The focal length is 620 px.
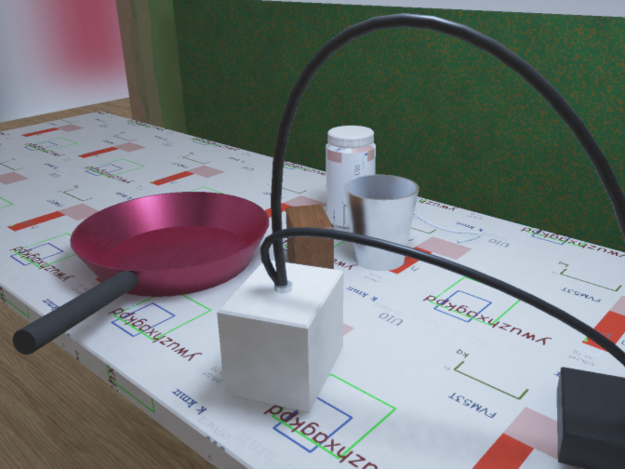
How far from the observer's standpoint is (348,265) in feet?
2.48

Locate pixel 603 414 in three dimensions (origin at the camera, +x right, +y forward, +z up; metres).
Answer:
(0.219, 0.466, -0.135)

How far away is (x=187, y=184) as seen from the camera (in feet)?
3.38

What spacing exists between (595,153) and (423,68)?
0.83 m

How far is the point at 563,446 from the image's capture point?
1.482 ft

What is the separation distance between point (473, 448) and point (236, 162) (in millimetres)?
771

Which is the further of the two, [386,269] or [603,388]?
[386,269]

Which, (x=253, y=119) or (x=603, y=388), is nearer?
(x=603, y=388)

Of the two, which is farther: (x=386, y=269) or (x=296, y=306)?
(x=386, y=269)

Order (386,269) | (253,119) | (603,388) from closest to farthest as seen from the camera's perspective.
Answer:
(603,388) < (386,269) < (253,119)

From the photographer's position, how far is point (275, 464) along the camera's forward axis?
46.3 cm

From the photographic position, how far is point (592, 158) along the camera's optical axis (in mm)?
398

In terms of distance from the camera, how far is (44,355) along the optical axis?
1.97 meters

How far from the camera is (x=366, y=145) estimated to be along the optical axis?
0.81 m

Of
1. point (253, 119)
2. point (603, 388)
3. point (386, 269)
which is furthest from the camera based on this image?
point (253, 119)

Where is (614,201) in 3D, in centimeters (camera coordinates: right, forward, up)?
(19.7, 40.5, 2.2)

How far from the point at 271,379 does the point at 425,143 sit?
32.38 inches

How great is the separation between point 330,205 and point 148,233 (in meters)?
0.25

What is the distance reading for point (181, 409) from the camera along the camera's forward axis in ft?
1.71

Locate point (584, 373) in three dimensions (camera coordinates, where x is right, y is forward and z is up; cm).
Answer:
(22.4, 51.1, -11.5)

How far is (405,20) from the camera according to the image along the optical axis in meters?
0.40

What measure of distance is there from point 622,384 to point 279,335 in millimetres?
278

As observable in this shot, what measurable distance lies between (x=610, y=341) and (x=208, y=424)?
31.3 centimetres
